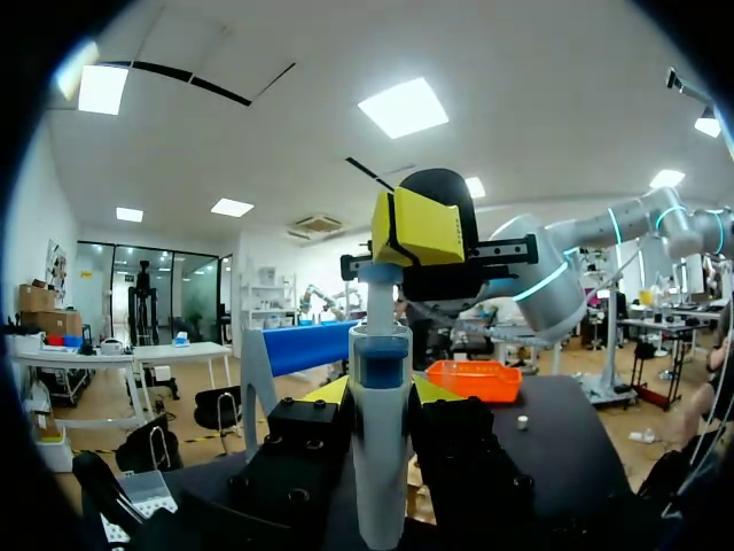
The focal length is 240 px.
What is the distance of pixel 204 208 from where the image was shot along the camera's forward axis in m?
3.027

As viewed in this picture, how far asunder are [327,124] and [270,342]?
217.0 cm

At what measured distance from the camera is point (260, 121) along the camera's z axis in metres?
1.585

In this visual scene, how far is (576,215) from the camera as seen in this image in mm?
3351

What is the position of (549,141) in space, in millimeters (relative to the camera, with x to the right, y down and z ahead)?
(1826, -1553, 1767)

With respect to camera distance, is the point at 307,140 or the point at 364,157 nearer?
the point at 307,140

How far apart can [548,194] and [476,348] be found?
2.745m

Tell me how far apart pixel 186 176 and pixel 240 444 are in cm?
298.2

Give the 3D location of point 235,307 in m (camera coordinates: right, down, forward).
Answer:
(-2.943, 0.408, 4.394)

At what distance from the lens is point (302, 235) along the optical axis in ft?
16.213

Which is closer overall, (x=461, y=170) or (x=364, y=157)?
(x=364, y=157)

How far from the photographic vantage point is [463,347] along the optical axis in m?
2.622

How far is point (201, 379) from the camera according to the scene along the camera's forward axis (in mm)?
2628

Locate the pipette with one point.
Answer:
(380, 435)

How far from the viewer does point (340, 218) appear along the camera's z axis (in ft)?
14.042

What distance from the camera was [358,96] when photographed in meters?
1.489

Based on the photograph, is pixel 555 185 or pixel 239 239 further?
pixel 239 239

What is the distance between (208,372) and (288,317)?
2.199 metres
